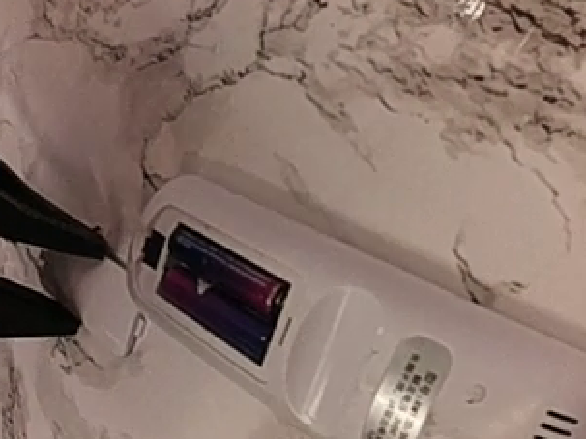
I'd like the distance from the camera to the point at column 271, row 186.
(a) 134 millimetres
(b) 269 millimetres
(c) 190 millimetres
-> (c)
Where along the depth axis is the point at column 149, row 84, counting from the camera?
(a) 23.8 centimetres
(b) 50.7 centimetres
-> (a)
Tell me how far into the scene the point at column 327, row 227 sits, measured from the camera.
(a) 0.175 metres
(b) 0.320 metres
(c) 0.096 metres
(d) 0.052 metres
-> (a)
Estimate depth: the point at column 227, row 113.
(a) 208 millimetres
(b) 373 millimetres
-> (a)
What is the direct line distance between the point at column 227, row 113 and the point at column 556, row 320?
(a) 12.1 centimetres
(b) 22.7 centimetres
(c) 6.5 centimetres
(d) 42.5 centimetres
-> (a)
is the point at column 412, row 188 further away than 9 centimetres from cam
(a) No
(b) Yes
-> (b)
